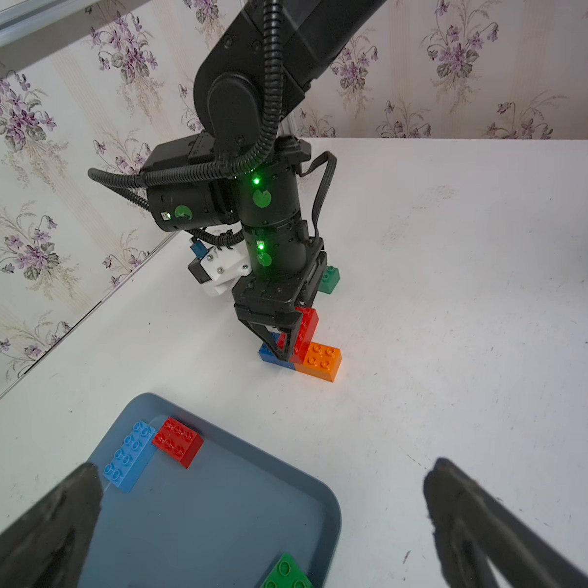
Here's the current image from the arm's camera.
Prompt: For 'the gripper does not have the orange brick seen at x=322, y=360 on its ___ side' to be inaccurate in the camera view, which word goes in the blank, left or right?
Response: right

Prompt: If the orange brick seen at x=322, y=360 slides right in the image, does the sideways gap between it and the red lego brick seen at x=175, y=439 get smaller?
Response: no

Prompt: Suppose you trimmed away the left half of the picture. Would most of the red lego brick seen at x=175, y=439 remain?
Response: no

